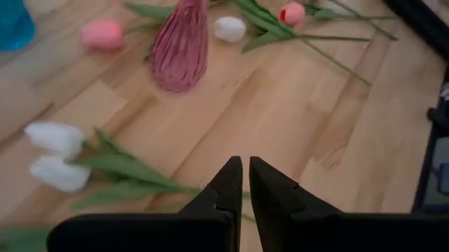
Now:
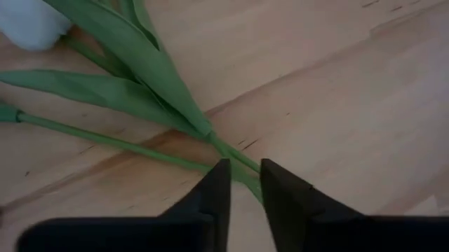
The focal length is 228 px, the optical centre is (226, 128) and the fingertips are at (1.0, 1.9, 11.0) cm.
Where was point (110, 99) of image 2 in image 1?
[123, 195]
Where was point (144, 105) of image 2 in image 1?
[140, 186]
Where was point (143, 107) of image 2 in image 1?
[139, 187]
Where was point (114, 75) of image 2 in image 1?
[118, 179]
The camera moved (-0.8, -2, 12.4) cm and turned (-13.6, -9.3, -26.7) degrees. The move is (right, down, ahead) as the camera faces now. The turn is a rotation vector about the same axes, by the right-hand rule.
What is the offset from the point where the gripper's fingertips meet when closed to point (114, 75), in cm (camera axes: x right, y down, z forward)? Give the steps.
Match in image 1: (118, 179)
Lens distortion: small
With the camera's turn undone = (118, 179) rotated by (13.6, 9.3, 26.7) degrees = (161, 82)
Shift in x = 161 - 114 = 47 px
Pixels from centre = 161 - 226 = -65 px
Depth = (focal length · move right - pixels from centre · move ahead) / shift = (228 · (-0.8) - (-65) · 12.4) / 47 = (-182.4 - (-806)) / 47 = 623.6 / 47 = 13.3 cm
Right of the camera = (x - centre x) · depth / focal length = (114 - 226) · 13.3 / 228 = -6.5 cm
Down from the camera = (y - centre y) · depth / focal length = (75 - 128) · 13.3 / 228 = -3.1 cm
Offset = (right, down, depth) - fingertips = (-6.5, -3.1, 13.3) - (1.0, 1.9, 11.0) = (-7.5, -5.0, 2.3) cm
Between the fingers? no
